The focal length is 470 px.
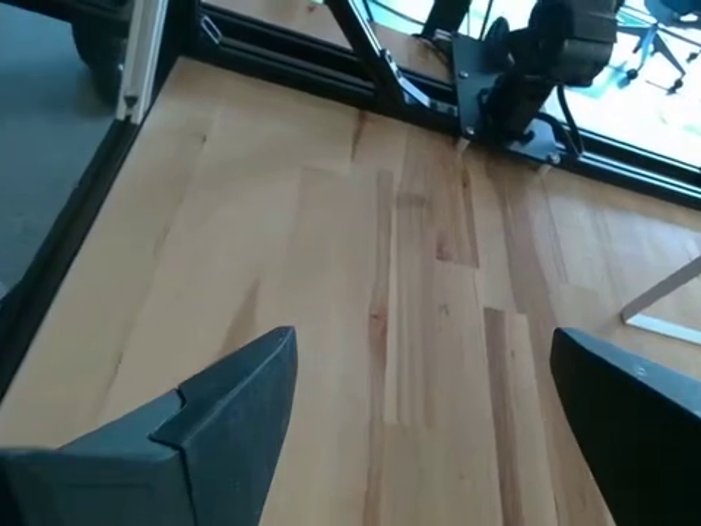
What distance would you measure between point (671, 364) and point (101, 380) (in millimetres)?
485

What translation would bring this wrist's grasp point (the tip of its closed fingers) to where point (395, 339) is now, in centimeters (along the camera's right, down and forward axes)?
(1.6, 4.2, 26.6)

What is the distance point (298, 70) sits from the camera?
0.505 meters

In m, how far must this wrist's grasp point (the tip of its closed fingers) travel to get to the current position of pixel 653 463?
0.049

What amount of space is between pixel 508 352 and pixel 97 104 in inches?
16.42

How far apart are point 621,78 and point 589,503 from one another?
322.5 cm

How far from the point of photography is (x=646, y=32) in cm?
282.7

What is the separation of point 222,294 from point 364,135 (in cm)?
23.9

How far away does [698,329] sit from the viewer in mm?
471

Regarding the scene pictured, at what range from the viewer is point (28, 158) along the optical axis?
0.384 metres

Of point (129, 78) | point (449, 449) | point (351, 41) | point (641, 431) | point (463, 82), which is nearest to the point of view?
point (641, 431)

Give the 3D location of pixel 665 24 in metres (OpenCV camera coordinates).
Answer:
(1.758, -1.336, 2.495)

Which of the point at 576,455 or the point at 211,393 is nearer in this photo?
the point at 211,393

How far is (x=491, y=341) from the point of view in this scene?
396 mm

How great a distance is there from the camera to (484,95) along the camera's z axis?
553mm

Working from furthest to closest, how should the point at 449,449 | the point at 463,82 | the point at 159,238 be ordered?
1. the point at 463,82
2. the point at 159,238
3. the point at 449,449

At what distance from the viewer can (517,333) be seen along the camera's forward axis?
0.408 meters

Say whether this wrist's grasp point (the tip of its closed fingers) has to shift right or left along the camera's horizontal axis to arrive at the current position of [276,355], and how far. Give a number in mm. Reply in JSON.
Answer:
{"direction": "left", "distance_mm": 33}

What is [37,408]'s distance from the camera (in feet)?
0.946

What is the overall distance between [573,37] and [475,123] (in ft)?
0.433

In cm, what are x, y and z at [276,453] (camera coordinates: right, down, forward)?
(-1.4, 3.8, 9.4)

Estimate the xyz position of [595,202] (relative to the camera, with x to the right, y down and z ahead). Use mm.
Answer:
(295, -73, 547)

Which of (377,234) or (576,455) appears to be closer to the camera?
(576,455)

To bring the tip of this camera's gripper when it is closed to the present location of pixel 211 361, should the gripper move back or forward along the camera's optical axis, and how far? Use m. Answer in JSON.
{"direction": "forward", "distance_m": 0.221}

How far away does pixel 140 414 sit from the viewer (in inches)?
2.68

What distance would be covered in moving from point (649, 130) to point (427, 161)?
39.9 centimetres

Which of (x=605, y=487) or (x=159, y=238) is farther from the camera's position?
(x=159, y=238)
